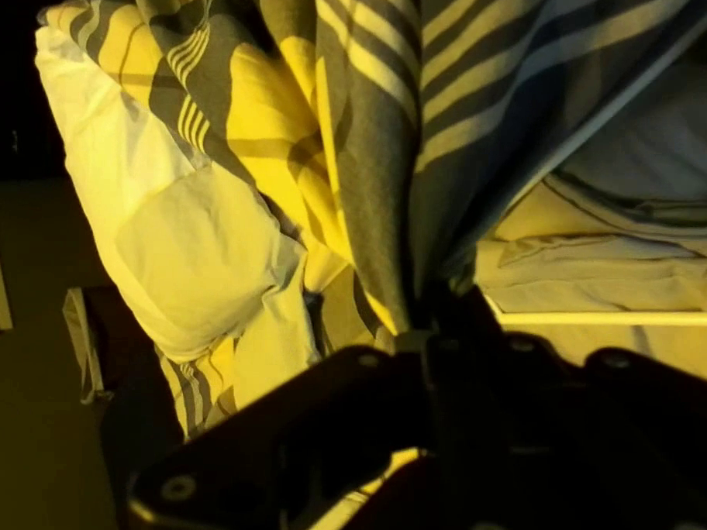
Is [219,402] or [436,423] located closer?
[436,423]

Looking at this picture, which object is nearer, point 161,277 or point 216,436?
point 216,436

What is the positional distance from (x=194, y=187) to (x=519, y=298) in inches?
19.02

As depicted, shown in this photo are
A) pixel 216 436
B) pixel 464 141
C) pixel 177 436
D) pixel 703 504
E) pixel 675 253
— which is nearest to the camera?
pixel 703 504

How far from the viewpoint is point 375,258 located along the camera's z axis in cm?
15.5

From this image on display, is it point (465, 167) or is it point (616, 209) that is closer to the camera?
point (465, 167)

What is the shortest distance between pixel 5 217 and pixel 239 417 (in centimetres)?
266.2

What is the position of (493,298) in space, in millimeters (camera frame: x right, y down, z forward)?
(76, 18, 310)

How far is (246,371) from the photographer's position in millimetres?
768

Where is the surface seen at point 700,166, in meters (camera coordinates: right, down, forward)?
(0.144, -0.041, 0.238)

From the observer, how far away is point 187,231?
2.278 feet

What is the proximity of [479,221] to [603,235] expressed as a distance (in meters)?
0.141

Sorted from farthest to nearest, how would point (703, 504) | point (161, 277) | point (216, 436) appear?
point (161, 277) → point (216, 436) → point (703, 504)

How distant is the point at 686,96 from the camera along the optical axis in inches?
9.18

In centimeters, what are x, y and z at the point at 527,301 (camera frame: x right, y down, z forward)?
(9.1, 1.9, 30.1)

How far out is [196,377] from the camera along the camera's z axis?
0.916 m

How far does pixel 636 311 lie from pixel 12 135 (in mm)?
2366

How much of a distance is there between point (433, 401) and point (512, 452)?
0.016m

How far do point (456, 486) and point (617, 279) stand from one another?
0.724 ft

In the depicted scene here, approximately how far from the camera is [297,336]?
25.53 inches

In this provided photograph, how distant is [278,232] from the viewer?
2.040 feet

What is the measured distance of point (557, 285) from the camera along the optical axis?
287 mm

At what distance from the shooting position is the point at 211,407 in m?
0.886
